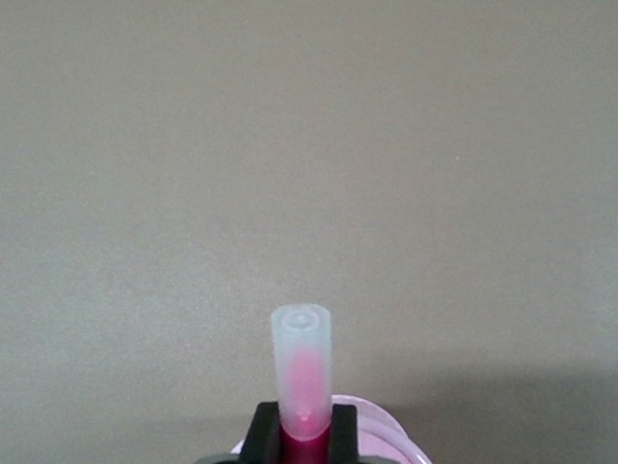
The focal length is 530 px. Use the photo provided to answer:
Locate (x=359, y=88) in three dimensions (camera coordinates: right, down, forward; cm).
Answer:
(3.0, -8.4, 31.2)

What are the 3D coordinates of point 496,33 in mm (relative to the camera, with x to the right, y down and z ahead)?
(111, -118, 311)

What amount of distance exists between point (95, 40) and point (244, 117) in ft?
0.360

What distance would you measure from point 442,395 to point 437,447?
2.6 centimetres

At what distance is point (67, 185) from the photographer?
1.041 feet

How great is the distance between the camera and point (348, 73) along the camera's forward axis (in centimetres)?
31.5

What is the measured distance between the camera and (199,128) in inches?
12.47

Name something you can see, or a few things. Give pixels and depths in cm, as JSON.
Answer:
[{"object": "tilted pink marker", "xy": [304, 376], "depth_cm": 14.2}]

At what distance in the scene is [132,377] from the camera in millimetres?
287

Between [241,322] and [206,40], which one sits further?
[206,40]

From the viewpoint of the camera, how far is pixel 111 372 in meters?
0.289

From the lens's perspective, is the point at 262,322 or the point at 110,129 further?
the point at 110,129

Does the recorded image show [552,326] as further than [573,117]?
No

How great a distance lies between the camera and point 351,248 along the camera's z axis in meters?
0.290

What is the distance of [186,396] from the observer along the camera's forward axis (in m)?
0.281

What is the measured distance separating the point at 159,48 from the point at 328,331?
0.252m

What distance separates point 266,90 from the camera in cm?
31.8

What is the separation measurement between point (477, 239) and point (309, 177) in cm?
10.0
